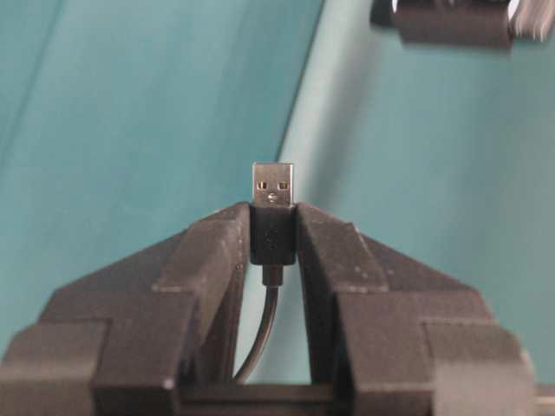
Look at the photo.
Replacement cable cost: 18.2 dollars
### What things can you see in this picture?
A USB plug with a dark cable, two dark gripper fingers, a teal surface with a pale strip, and a dark object at the top right.

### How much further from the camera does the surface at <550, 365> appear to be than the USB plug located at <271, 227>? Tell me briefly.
Just about 11.9 in.

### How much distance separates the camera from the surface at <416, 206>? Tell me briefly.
I'd say 19.9 in.

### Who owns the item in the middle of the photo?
The photo can't tell us that.

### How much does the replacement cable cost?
18.2 dollars

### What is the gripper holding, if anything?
A black USB plug.

